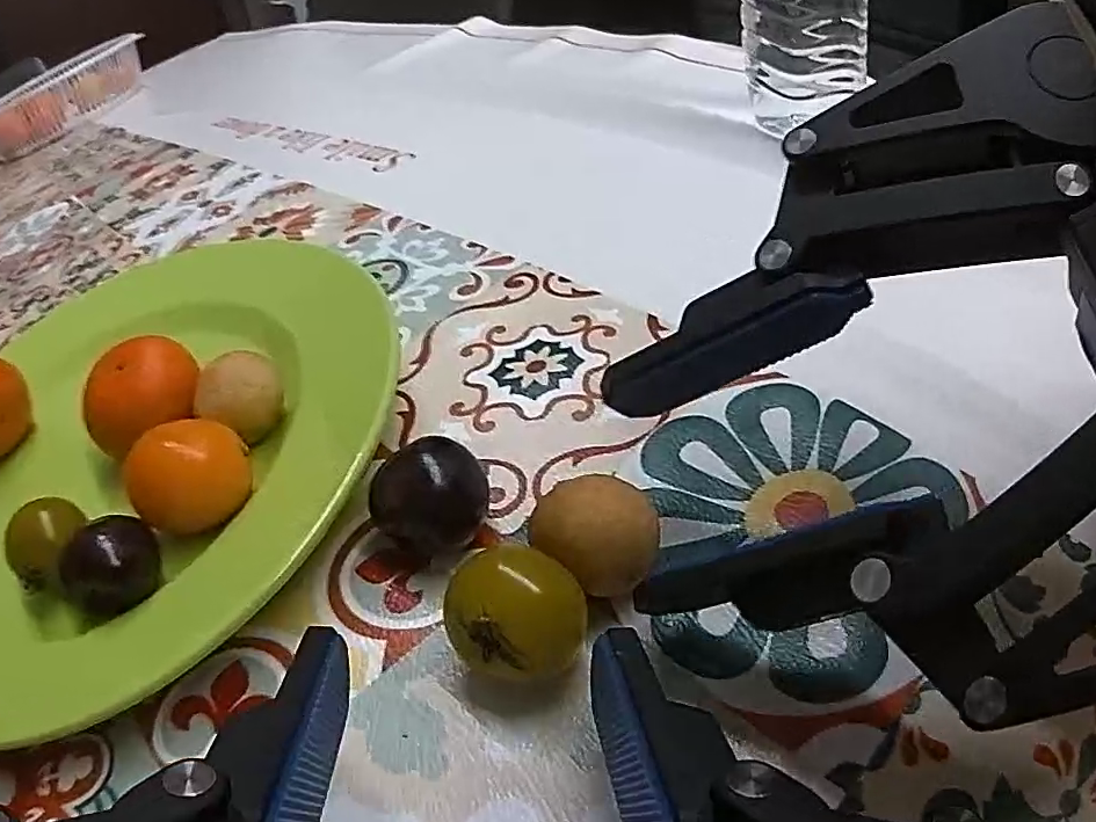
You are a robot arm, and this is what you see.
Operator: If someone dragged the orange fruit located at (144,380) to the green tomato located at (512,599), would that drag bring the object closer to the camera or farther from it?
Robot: closer
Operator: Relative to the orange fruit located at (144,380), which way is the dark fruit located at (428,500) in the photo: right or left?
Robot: right
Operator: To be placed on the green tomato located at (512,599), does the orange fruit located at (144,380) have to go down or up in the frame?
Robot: down
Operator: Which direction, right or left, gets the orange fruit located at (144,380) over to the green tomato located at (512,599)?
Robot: right
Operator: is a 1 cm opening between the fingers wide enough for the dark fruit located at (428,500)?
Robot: No.
